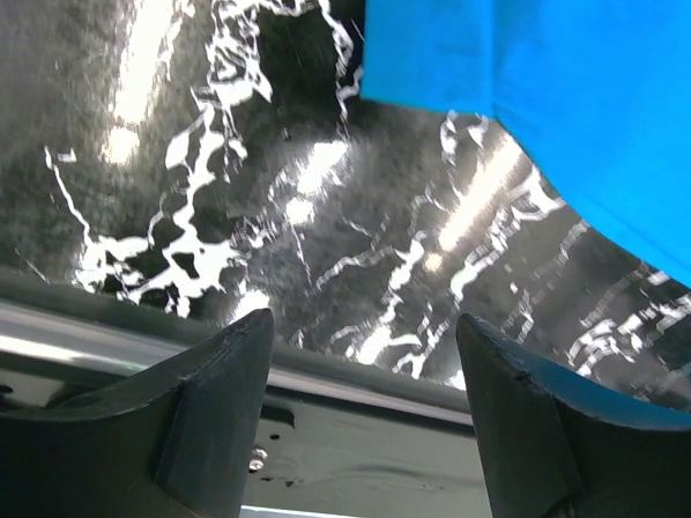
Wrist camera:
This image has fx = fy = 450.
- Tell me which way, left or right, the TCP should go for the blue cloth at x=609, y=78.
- Right!
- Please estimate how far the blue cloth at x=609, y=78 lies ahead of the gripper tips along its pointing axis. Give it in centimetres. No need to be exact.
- Something like 9 centimetres.
